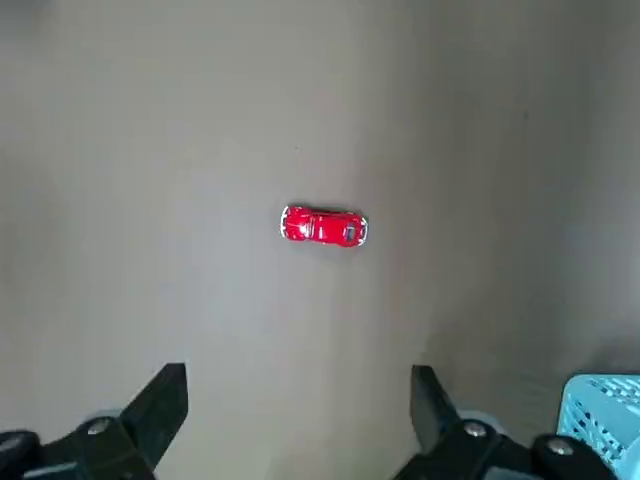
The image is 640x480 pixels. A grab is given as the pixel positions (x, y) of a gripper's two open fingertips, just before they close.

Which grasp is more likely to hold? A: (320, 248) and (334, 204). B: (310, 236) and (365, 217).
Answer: A

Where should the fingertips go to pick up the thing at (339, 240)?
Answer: [[321, 247], [326, 203]]

